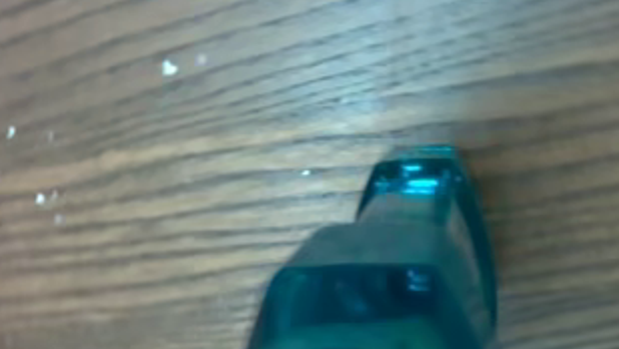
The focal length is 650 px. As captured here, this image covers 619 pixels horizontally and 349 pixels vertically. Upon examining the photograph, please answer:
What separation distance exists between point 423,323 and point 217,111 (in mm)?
145

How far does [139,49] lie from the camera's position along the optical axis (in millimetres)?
210

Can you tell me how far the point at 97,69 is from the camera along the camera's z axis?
214 mm

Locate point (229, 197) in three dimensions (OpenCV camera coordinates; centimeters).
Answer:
(-2.5, 0.8, 21.1)

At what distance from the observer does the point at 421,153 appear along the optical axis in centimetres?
19.3

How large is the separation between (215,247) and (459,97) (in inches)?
3.59

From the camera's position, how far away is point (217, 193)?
0.21 metres

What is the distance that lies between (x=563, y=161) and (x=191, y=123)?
0.11 metres

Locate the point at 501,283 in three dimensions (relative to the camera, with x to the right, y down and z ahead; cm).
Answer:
(6.0, 3.4, 19.5)

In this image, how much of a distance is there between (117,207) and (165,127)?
3.2cm

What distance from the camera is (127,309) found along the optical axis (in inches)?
8.88

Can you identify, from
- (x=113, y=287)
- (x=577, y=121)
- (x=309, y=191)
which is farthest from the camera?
(x=113, y=287)

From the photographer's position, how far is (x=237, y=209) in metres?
0.21

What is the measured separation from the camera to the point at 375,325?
0.238 feet

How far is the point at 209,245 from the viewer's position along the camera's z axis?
0.705ft

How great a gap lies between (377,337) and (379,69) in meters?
0.13

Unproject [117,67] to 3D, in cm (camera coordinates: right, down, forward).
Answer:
(-5.9, -3.3, 21.2)

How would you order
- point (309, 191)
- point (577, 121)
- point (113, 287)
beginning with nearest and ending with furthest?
point (577, 121), point (309, 191), point (113, 287)

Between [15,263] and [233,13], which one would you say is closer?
[233,13]

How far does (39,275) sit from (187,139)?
0.241ft

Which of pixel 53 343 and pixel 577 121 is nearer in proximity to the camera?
pixel 577 121

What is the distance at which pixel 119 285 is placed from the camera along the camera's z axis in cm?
22.5

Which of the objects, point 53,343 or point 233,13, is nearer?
point 233,13
